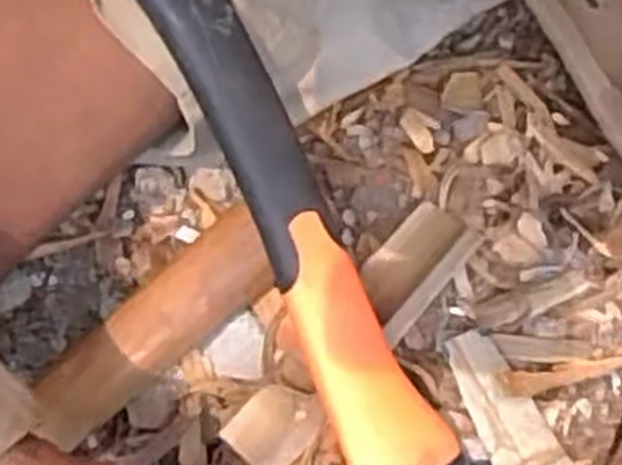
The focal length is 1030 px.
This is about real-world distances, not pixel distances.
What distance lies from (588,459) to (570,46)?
0.190 meters

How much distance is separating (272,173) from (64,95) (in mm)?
90

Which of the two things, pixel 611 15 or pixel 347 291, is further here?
pixel 611 15

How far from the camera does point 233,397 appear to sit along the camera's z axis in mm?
506

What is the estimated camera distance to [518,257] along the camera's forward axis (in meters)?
0.495

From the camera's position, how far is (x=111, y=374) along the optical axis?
47.4 cm

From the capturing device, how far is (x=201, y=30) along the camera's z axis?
42.4 cm

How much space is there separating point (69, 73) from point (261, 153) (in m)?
0.084

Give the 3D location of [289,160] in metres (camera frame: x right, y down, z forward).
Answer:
(-0.009, -0.030, 0.430)

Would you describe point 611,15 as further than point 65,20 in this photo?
Yes

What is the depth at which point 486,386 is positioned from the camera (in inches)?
18.31

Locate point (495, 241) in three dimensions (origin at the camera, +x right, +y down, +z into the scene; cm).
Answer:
(9.0, 0.4, 49.7)

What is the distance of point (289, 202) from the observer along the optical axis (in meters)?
0.429

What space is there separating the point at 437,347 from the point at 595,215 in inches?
4.00

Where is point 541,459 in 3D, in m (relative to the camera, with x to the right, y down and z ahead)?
(0.103, 0.102, 0.454)

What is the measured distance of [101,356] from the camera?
470 mm

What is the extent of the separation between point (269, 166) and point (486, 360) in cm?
13.7

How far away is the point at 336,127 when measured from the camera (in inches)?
20.91

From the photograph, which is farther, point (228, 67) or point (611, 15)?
point (611, 15)

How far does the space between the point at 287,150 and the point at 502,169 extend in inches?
5.20

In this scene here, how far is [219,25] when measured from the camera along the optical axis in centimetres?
42.7
